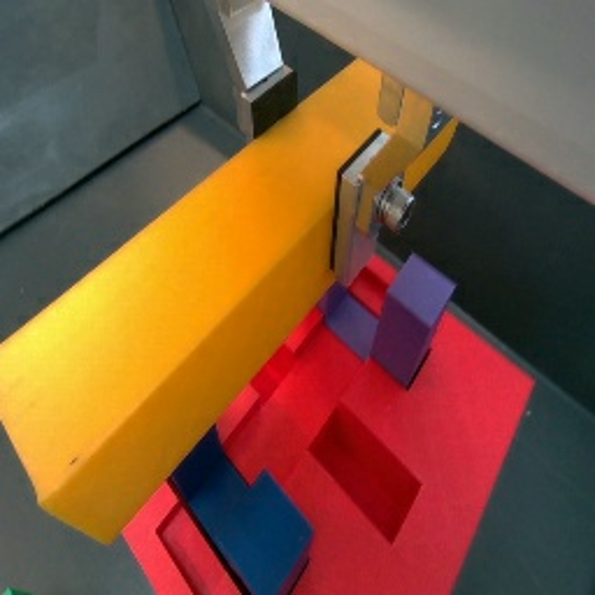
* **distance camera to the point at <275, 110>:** 13.2 centimetres
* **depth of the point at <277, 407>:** 24.9 centimetres
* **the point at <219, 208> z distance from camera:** 11.3 centimetres
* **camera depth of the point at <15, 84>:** 38.5 centimetres
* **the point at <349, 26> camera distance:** 7.0 centimetres
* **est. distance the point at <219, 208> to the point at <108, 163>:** 39.4 centimetres
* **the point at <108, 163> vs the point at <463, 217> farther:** The point at <108, 163>
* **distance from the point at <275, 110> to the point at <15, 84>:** 40.2 centimetres
